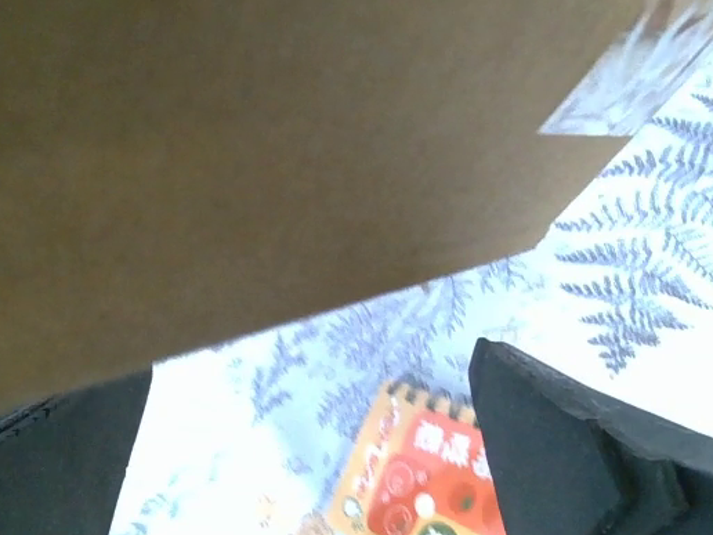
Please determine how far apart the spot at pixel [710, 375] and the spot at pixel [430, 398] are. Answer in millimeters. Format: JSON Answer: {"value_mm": 125}
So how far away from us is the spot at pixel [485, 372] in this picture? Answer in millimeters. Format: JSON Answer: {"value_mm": 134}
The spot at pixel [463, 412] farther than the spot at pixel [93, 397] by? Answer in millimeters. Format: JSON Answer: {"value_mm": 190}
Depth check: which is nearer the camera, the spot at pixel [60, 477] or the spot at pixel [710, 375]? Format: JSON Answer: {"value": "spot at pixel [60, 477]"}
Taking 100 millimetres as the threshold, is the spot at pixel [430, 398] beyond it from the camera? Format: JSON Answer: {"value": true}
